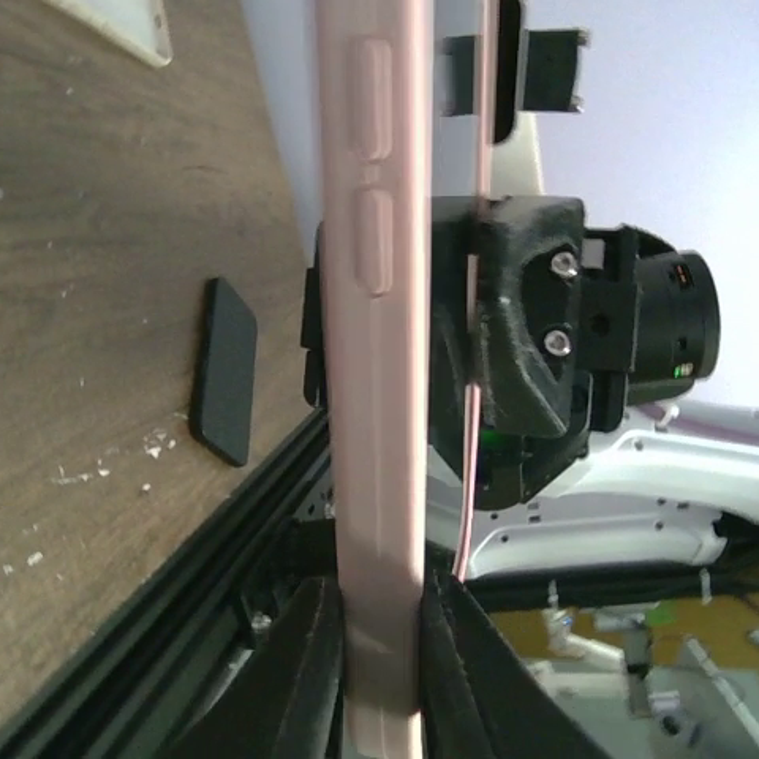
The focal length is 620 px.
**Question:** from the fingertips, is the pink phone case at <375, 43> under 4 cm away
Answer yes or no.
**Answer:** no

